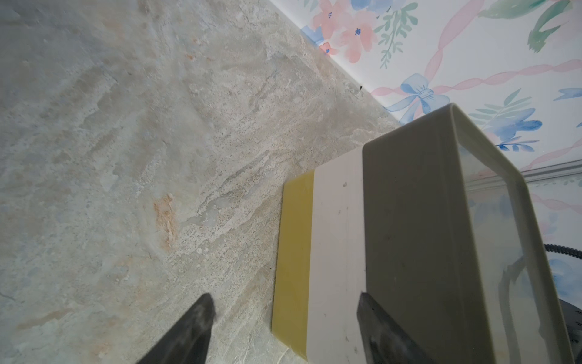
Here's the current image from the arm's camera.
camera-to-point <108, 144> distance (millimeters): 202
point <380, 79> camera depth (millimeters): 498
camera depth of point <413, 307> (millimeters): 127
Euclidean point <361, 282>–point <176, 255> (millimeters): 182
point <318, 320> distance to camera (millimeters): 192
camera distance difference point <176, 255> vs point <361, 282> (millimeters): 51
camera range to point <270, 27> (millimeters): 361
